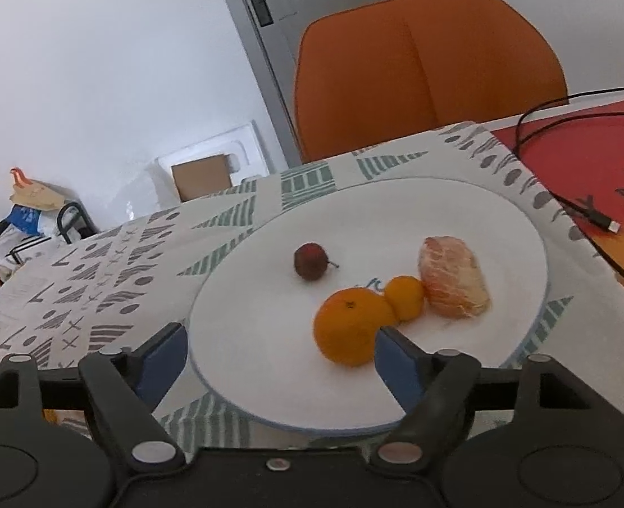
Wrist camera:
(1) The spot at (559, 182) and the spot at (241, 234): how much farther off is the second one?
Solution: roughly 7.2 cm
(2) the camera and the spot at (429, 314) more than 9 cm apart? (yes/no)
Solution: yes
(3) Need the farther of the spot at (540, 265) and the spot at (69, 56) from the camera.
Solution: the spot at (69, 56)
(4) How far is the spot at (139, 40) from where the picture was taken?
Solution: roughly 142.8 cm
(5) Judging from the image, how far is the spot at (540, 265) from the spot at (471, 310)?
Solution: roughly 4.6 cm
(6) Tell me the distance from the viewpoint to the spot at (471, 310).
Solution: roughly 21.4 cm
